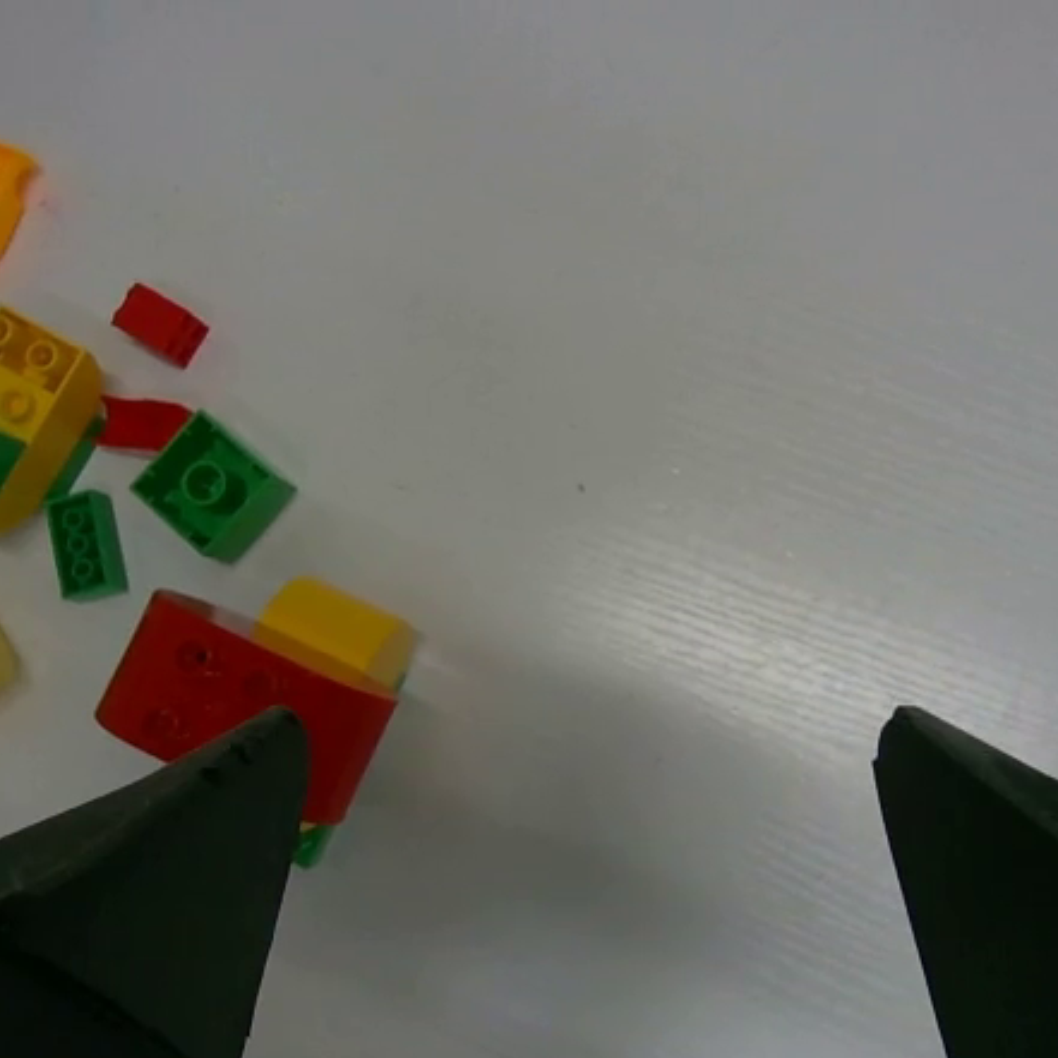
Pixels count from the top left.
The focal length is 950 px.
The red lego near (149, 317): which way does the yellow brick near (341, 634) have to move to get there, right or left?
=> left
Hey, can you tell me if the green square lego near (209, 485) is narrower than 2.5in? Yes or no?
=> yes
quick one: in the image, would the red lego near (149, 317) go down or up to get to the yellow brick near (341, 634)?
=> down
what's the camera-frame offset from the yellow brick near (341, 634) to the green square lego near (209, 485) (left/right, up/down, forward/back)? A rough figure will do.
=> left: 2in, up: 2in, forward: 2in
